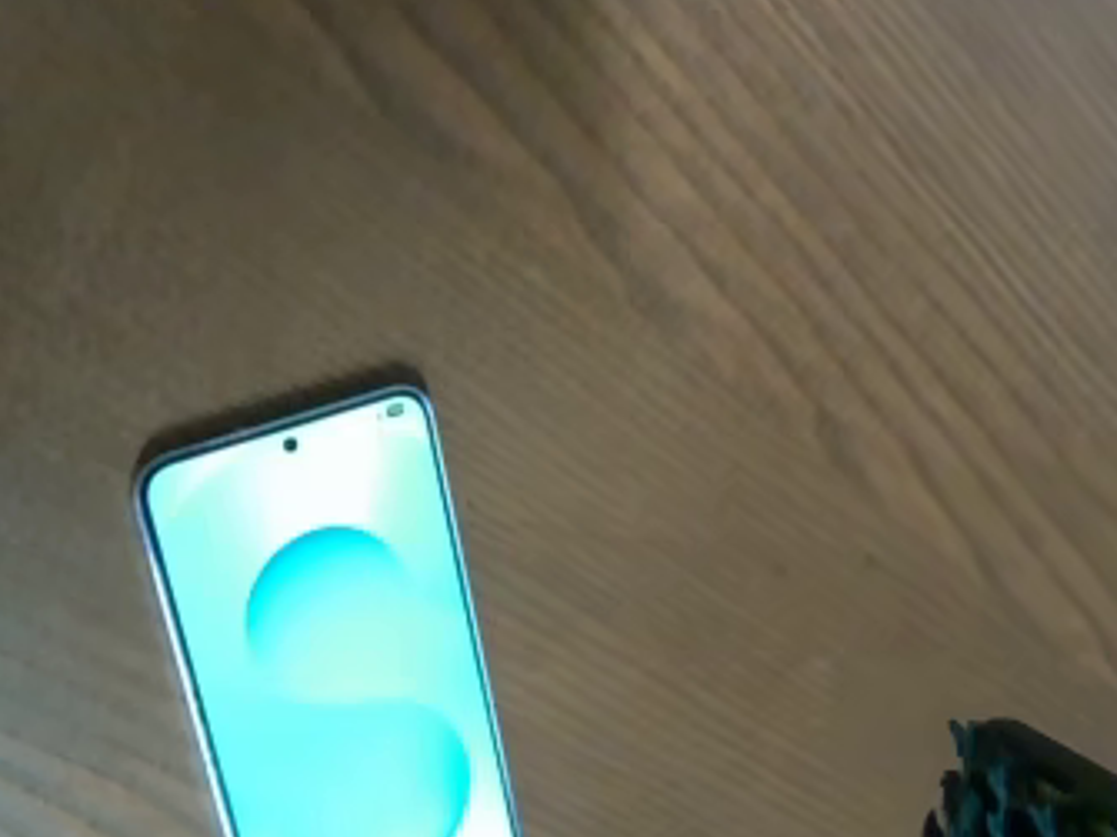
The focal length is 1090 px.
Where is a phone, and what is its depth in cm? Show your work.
Location: (301, 541)
Edge pixels: (197, 738), (481, 664)
Span in pixels = √((481 − 197)² + (738 − 664)²) = 293 px
True span ≈ 7.0 cm
Depth = focal length × true span ÷ span in pixels = 1090 × 7.0 ÷ 293 = 26.0 cm
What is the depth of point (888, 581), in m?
0.34
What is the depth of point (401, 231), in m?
0.26
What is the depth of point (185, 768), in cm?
24.4
